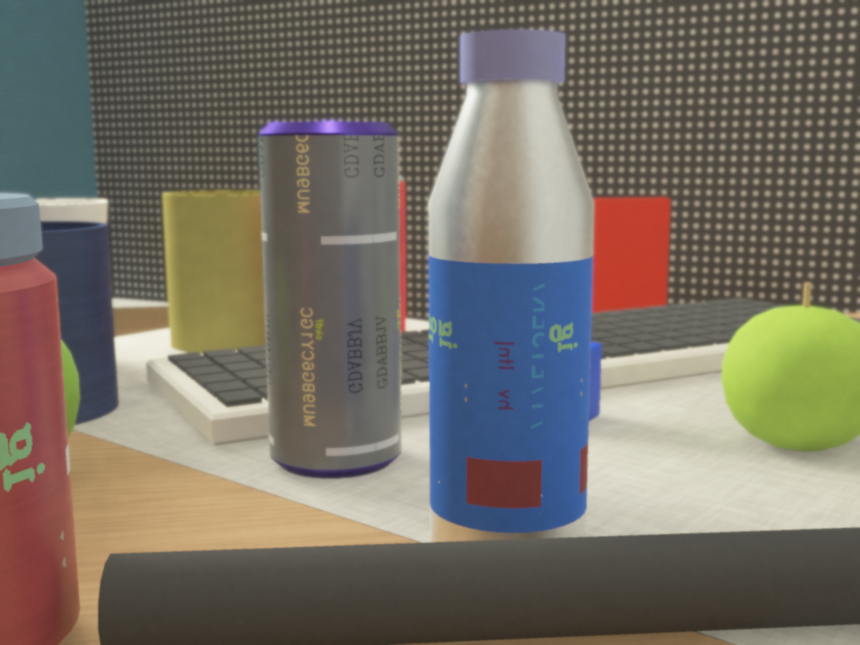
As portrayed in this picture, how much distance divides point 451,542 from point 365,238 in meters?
0.143

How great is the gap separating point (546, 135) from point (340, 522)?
14.8 cm

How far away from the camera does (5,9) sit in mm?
4413

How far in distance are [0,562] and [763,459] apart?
11.43 inches

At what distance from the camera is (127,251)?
4980 millimetres

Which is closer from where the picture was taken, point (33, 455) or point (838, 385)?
point (33, 455)

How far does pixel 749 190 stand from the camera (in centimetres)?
363.9

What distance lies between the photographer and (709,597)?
23.9 cm

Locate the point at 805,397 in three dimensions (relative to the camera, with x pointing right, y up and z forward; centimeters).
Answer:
(14.5, -2.9, 37.5)

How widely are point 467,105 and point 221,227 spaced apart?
34.0cm

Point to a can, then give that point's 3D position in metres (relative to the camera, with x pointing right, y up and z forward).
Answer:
(332, 295), at (-0.036, 0.010, 0.355)

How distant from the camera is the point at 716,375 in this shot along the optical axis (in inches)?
21.24

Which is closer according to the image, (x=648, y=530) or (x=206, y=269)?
(x=648, y=530)

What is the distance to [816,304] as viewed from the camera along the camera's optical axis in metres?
3.602

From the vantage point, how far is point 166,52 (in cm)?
467.6

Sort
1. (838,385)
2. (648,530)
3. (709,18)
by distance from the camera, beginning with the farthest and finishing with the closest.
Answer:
(709,18) > (838,385) > (648,530)

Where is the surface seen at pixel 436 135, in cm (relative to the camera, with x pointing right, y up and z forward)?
(2.9, 79.7, 414.4)

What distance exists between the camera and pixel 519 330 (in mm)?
269
